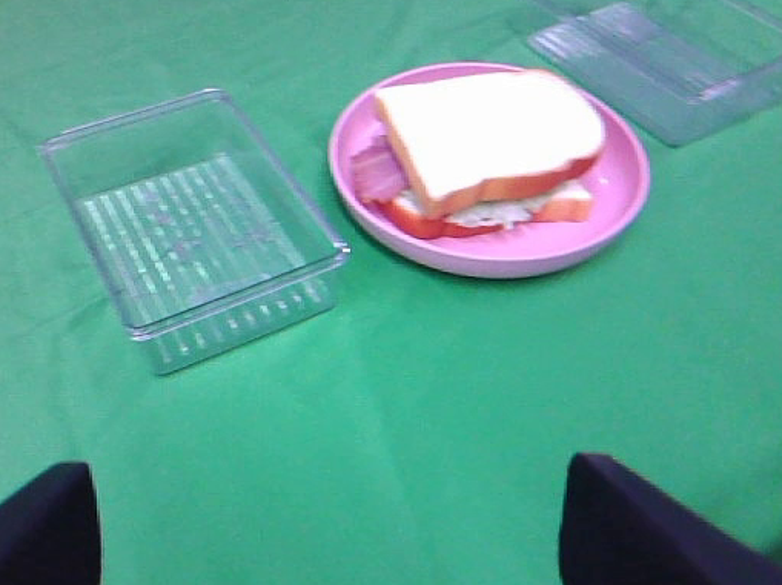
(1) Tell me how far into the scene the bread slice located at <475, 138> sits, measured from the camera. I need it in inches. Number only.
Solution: 19.4
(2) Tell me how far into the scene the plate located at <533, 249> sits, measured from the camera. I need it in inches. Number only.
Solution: 19.3
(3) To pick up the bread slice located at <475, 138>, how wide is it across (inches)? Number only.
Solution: 5.4
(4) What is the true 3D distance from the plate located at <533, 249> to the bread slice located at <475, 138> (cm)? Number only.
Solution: 8.1
